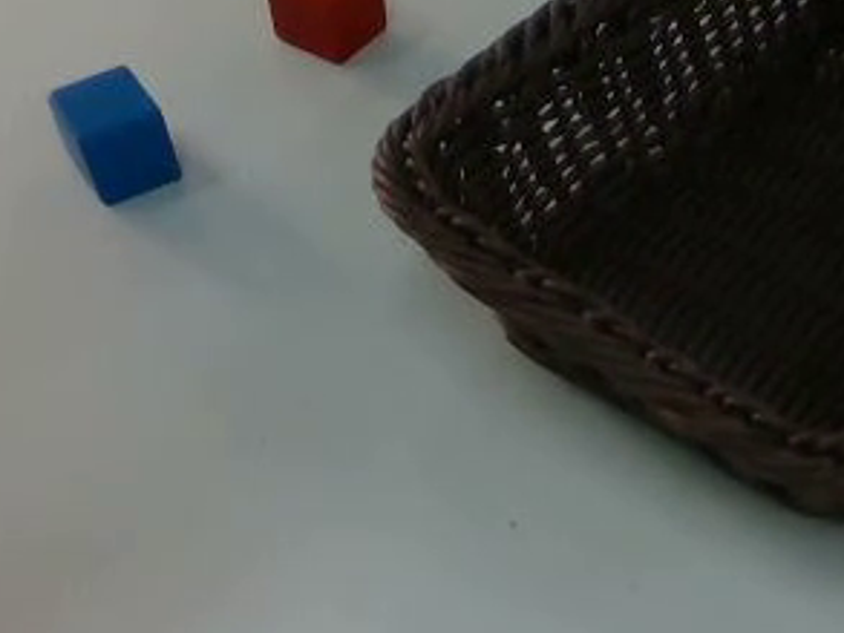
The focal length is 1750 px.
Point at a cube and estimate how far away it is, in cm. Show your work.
Position in the image: (110, 125)
Edges: (93, 77), (140, 195)
Apparent span = √((140 − 93)² + (195 − 77)²) = 127 px
Physical span ≈ 4.0 cm
Distance = focal length × physical span / apparent span = 1750 × 4.0 / 127 = 55.1 cm
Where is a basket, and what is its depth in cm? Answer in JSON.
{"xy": [707, 182], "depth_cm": 57.0}
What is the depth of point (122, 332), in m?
0.543
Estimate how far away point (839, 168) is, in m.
0.574
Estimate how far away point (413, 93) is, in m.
0.618
